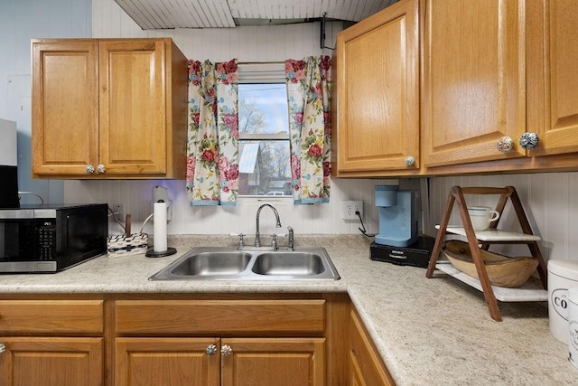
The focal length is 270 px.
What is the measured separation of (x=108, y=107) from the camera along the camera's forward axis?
1.49 meters

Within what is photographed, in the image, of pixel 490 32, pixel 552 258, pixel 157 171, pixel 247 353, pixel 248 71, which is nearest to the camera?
pixel 490 32

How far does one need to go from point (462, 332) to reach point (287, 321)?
2.10ft

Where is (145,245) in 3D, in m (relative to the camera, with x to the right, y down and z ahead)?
(-0.87, 0.32, 1.65)

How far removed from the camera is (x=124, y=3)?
1519 millimetres

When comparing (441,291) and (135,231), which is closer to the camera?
(441,291)

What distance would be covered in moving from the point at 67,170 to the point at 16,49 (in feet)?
3.78

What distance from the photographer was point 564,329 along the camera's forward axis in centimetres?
67

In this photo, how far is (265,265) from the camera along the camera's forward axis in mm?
1661

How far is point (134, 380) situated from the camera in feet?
3.70

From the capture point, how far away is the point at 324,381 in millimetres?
1130

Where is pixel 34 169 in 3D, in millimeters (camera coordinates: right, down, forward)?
(-1396, -129, 1499)

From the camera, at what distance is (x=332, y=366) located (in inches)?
44.6

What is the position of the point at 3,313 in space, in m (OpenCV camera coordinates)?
(-1.18, 0.50, 1.13)

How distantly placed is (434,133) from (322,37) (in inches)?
43.9

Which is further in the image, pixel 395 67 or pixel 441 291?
pixel 395 67

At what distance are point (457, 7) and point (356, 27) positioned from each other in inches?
21.7

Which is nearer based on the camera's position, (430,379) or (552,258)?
(430,379)

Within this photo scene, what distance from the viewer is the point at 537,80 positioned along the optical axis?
61 centimetres

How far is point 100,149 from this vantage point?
4.93 feet

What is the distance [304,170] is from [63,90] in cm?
143

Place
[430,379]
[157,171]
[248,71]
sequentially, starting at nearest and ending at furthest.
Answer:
1. [430,379]
2. [157,171]
3. [248,71]

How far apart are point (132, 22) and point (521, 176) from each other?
236cm
